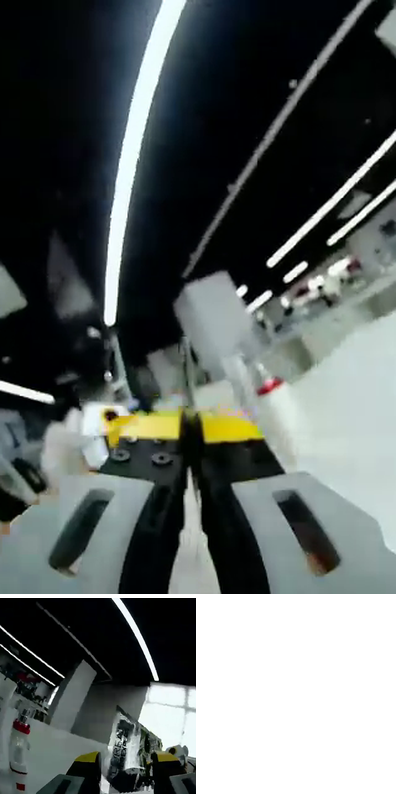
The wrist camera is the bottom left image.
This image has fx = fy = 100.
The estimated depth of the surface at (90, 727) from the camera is 3.15 meters.
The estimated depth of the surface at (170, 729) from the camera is 1.73 meters.
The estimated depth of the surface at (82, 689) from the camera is 3.02 meters.
